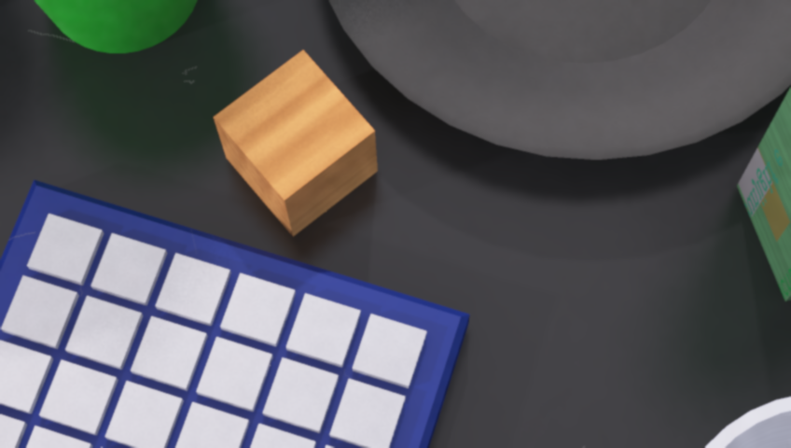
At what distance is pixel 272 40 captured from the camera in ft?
1.603

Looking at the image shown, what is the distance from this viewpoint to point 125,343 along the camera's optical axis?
0.442 m

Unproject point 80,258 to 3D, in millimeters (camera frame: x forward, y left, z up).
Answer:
(450, 87, -9)

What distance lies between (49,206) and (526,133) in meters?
0.136

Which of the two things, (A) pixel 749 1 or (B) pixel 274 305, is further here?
(A) pixel 749 1

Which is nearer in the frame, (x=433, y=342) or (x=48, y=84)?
(x=433, y=342)

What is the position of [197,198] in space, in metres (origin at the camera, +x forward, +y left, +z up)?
(0.473, 0.058, 0.007)

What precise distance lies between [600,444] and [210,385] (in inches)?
4.27

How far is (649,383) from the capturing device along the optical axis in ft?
1.488

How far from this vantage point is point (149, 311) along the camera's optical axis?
448 millimetres

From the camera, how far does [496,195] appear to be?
472 millimetres

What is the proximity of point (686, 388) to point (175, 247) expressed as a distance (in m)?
0.148

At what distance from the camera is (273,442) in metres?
0.433

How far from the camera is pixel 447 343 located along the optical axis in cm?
44.4

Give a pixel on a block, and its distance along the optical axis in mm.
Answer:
(298, 142), 444 mm

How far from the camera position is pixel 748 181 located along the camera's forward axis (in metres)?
0.459

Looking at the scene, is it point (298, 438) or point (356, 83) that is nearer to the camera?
point (298, 438)
